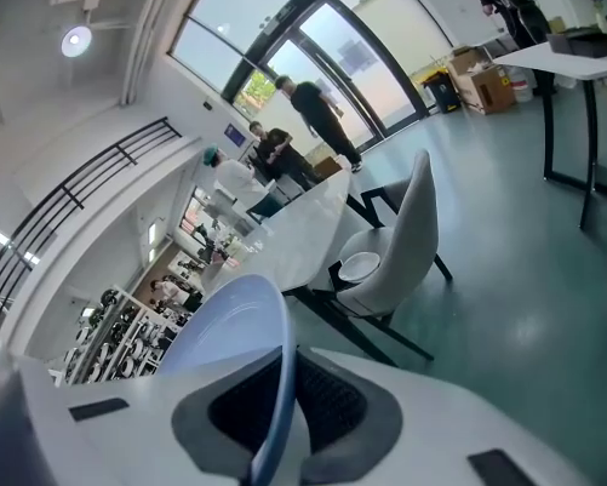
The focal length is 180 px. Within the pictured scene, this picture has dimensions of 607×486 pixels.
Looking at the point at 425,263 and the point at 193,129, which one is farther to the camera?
the point at 193,129

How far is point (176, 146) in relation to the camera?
2.975 meters

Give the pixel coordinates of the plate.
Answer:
(235, 319)

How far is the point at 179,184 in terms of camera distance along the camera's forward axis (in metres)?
4.490

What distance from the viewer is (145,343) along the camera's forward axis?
198.8 cm

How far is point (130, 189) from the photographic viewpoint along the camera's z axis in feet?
7.307

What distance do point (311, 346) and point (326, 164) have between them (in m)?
2.733

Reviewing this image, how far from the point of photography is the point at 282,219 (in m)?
0.974

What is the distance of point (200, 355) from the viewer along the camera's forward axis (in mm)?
158

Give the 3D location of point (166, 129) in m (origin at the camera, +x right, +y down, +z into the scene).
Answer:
(-3.006, -2.617, 3.164)

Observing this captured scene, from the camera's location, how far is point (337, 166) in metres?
2.931

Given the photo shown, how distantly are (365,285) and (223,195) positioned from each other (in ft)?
14.248

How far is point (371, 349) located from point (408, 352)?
0.320 meters

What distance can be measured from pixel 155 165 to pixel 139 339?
2958 mm

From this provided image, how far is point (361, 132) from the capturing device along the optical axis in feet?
9.679

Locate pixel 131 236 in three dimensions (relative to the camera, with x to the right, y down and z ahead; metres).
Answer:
(-4.493, -0.244, 3.700)

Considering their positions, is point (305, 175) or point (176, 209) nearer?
point (305, 175)

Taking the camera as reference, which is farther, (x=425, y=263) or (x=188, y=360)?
(x=425, y=263)
